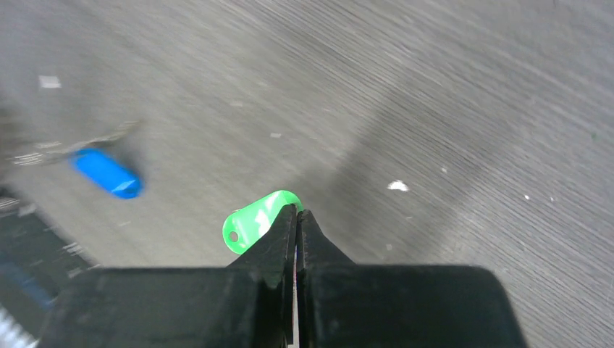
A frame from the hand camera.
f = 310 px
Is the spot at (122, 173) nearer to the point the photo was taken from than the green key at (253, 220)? No.
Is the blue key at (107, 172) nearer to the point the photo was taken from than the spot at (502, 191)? No.
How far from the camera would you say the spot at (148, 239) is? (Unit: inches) Roughly 9.2 inches.
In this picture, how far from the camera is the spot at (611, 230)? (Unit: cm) Roughly 15.9 centimetres.
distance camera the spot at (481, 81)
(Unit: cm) Roughly 16.8 centimetres.
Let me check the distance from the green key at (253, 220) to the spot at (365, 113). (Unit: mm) Roughly 91 millimetres.
